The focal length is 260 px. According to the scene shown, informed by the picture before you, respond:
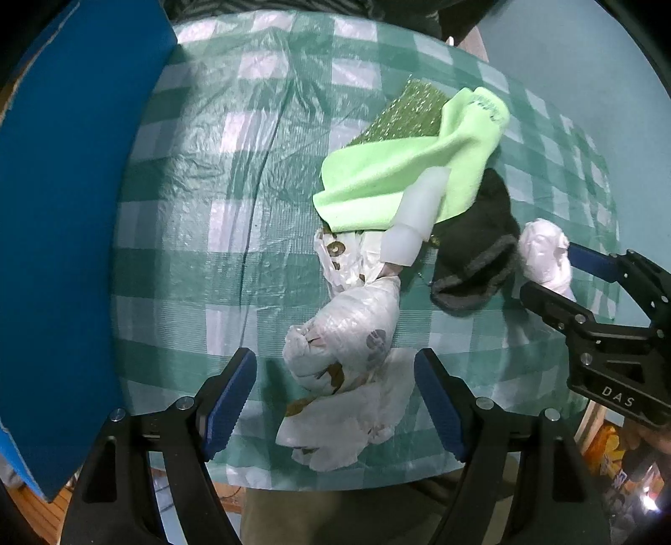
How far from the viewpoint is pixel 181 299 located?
0.129m

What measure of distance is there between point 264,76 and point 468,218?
15.7 cm

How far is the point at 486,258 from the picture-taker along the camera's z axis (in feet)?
0.360

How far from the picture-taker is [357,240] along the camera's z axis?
4.77 inches

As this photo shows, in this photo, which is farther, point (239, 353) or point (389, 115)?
point (389, 115)

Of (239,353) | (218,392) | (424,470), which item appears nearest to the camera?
(218,392)

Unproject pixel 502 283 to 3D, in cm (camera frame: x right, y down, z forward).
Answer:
(9.2, 0.0, 11.9)

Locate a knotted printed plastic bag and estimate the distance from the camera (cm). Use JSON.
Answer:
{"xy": [348, 335], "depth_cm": 10.1}

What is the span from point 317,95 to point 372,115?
0.124 feet

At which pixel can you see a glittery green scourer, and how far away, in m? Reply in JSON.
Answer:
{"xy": [404, 111], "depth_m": 0.130}

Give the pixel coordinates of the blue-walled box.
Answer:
(62, 209)

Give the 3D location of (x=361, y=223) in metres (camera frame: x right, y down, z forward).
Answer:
(0.013, -0.029, 0.123)

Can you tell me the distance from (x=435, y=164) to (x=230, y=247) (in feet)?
0.386

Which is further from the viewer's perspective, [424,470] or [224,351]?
[424,470]

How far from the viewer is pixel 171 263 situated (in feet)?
0.418

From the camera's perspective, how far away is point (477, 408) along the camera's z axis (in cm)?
6.7

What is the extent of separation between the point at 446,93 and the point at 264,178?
0.153 m

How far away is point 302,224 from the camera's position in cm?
13.7

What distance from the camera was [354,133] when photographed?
138 millimetres

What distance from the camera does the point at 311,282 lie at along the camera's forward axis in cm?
14.0
